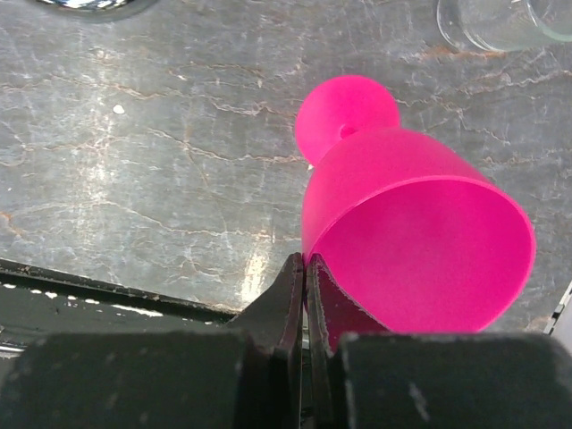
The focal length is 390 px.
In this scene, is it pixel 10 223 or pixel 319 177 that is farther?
pixel 10 223

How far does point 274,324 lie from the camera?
0.080 metres

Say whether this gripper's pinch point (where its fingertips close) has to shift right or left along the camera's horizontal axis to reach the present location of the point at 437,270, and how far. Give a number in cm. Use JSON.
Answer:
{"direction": "right", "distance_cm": 6.1}

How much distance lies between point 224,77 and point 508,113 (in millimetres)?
245

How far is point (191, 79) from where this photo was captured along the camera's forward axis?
0.303 m

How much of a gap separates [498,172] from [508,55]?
0.100m

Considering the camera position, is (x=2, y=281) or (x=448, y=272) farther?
(x=2, y=281)

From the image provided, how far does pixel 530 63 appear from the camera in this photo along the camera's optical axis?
0.315m

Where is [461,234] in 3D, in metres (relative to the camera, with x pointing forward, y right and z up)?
(0.166, 0.078, -0.009)

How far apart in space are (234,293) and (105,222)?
127mm

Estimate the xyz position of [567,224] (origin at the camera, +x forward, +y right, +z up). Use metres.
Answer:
(0.365, 0.282, -0.010)

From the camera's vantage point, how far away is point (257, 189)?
1.092 feet

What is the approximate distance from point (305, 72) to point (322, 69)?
1.4 cm

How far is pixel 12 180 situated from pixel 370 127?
0.282m

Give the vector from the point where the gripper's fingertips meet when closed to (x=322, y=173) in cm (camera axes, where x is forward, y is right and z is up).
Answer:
(0.7, 0.7, 3.4)

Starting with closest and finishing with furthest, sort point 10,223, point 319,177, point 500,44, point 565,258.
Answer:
point 319,177 → point 500,44 → point 10,223 → point 565,258

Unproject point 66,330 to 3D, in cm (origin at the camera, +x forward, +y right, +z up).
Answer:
(36.0, -19.8, -10.5)

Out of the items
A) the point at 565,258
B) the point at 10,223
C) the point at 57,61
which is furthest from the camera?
the point at 565,258

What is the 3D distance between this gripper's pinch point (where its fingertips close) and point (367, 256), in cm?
4.5

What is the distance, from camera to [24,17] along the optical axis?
0.284m

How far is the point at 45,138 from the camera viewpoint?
0.309 m

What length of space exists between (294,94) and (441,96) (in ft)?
0.409

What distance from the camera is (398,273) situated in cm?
17.8

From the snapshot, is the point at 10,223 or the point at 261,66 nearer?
the point at 261,66

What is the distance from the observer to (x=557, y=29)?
8.12 inches

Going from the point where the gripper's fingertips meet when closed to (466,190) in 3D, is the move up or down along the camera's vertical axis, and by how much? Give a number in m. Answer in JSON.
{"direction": "up", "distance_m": 0.028}

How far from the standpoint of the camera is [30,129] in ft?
1.005
